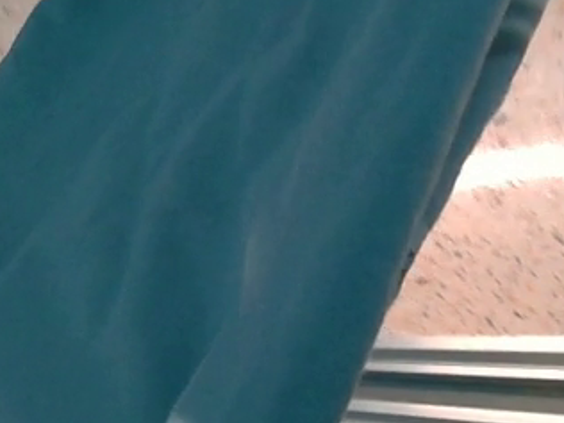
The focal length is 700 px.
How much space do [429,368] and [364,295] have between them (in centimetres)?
26.3

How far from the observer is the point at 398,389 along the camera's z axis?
1.153ft

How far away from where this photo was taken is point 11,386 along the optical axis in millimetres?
144

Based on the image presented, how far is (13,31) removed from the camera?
34.8 centimetres

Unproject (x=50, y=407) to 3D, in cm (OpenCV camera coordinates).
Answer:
(-4.8, 4.1, 14.0)

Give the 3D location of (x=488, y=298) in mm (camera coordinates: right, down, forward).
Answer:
(85, 37, 292)

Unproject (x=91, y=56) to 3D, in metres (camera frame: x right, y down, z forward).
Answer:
(-0.061, -0.049, 0.225)

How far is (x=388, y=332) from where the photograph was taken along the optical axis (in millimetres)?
334

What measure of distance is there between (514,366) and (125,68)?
0.207 m

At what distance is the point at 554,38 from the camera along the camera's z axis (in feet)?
0.738

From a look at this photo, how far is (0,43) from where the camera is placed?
14.12 inches

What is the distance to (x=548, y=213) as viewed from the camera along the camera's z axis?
257 mm

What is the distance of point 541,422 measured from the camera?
0.316 metres

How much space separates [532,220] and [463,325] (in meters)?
0.066

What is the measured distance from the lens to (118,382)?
0.140 m

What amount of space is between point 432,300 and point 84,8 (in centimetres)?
18.4
